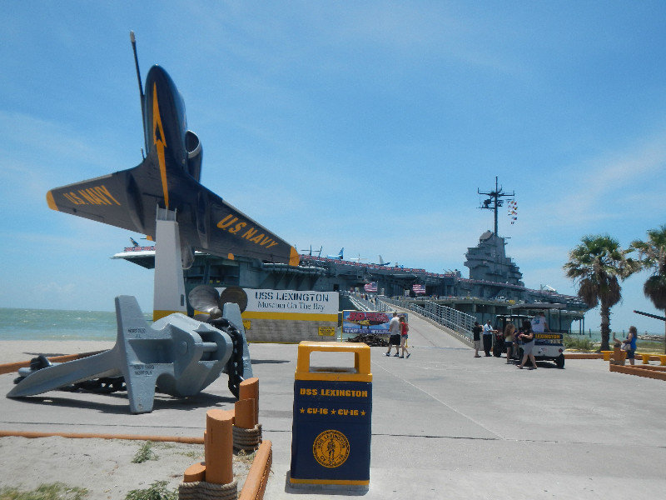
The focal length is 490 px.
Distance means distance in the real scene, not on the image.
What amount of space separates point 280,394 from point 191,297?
6612 millimetres

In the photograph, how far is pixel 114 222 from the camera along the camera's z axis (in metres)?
19.4

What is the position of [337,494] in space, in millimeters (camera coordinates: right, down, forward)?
(37, 1951, 3938)

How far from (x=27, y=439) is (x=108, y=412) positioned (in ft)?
6.63

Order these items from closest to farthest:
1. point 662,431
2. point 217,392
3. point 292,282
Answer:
point 662,431, point 217,392, point 292,282

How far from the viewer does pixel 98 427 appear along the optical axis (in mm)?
5844

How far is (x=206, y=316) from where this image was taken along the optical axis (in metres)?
19.8

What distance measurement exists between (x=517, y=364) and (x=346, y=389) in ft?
48.9

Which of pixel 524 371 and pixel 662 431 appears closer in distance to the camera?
pixel 662 431

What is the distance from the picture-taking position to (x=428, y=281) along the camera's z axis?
65.3m

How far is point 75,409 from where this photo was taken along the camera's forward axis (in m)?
7.00

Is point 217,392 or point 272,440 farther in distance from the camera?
point 217,392

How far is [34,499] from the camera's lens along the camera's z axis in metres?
3.34

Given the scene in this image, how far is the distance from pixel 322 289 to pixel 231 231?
124 feet

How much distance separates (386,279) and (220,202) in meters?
47.6

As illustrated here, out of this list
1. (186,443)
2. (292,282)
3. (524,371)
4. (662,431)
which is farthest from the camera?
(292,282)

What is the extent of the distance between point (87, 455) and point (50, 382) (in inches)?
152

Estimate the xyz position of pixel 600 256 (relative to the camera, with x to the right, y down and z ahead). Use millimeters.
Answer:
(15754, 368, 29031)

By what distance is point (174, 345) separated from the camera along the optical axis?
760 centimetres

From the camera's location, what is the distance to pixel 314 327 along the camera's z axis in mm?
25031

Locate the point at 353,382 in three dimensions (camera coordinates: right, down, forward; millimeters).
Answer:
(166, 1071, 4004)

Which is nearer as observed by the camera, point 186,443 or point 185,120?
point 186,443

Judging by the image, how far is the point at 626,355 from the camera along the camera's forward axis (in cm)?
1750
